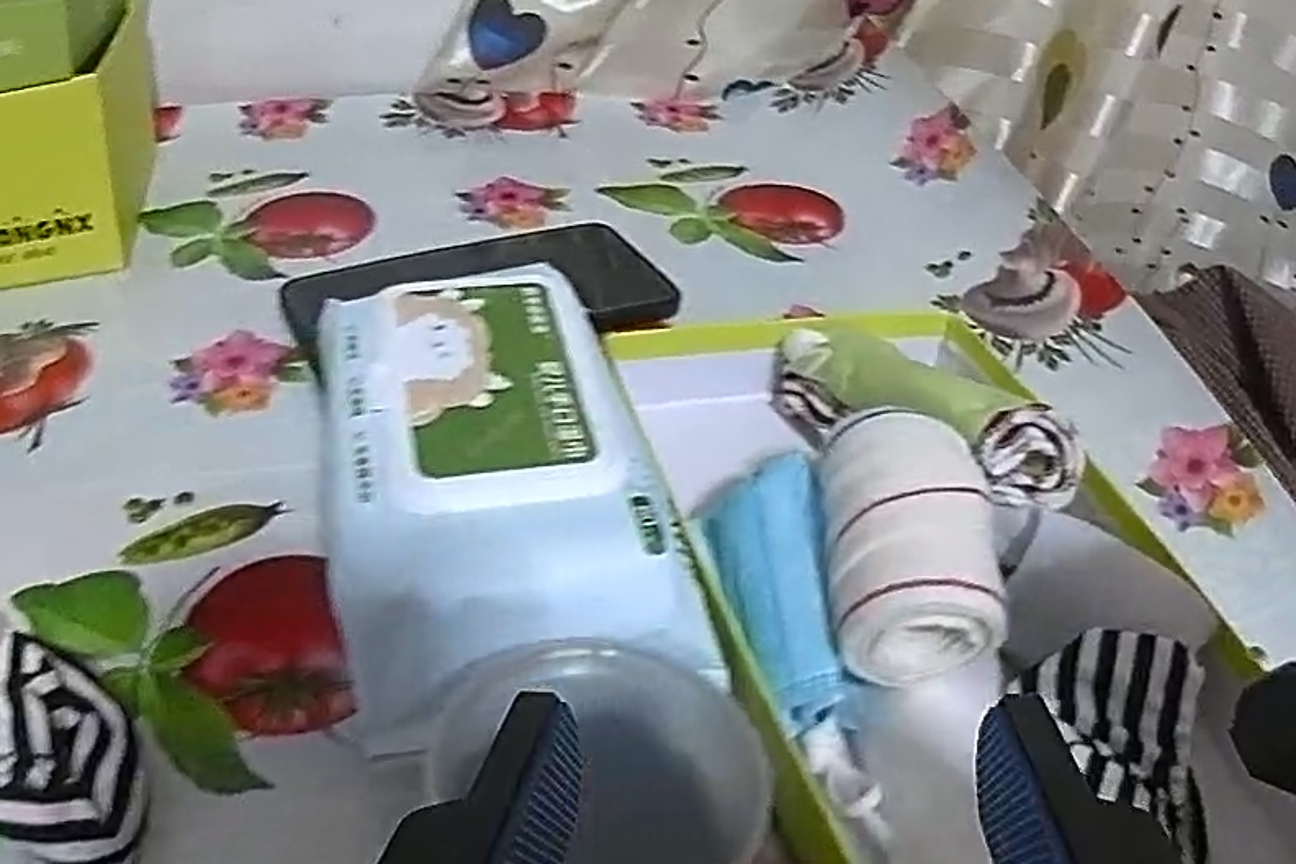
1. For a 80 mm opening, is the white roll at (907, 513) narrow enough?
Yep.
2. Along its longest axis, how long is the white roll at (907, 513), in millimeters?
75 mm.
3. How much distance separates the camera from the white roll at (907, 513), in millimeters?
259 mm.
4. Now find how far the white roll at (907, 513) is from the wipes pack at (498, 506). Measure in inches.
4.1 in.
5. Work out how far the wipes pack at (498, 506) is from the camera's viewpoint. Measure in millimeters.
240 mm.
